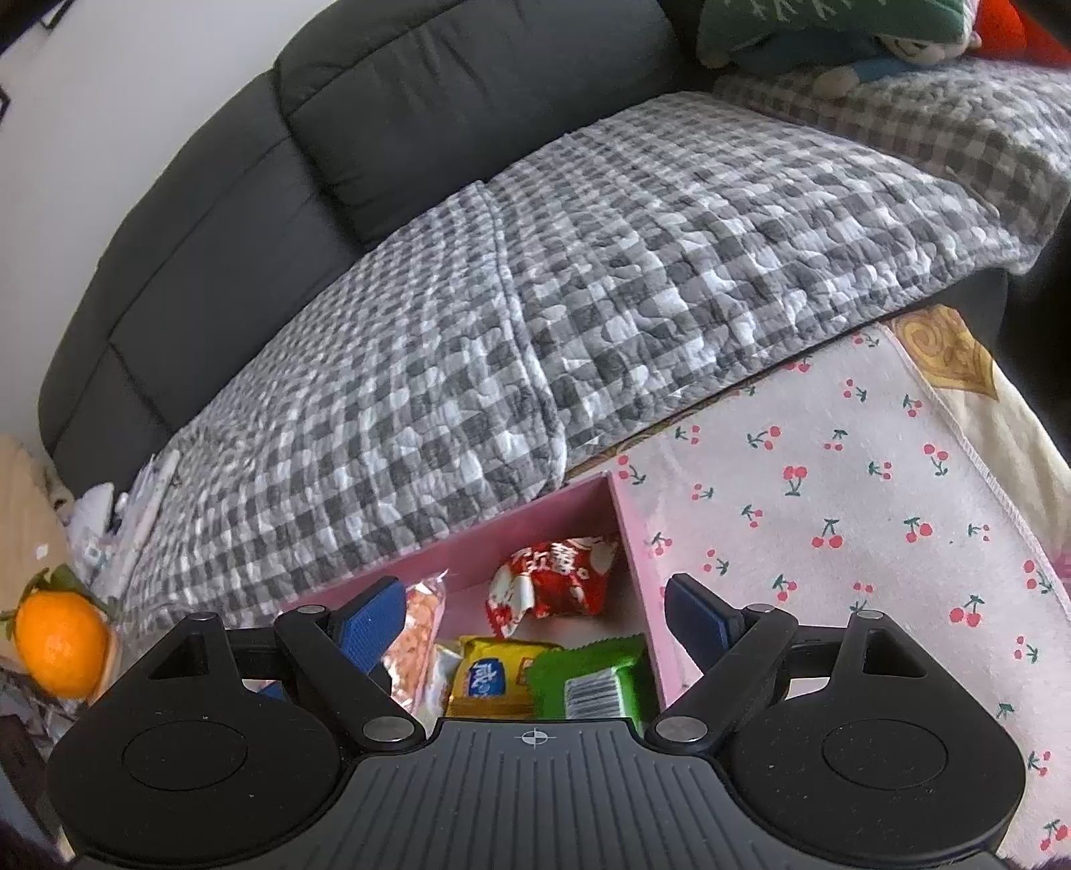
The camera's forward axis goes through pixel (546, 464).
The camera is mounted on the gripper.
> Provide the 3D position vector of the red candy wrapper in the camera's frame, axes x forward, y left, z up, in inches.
(8.9, -0.2, -2.1)
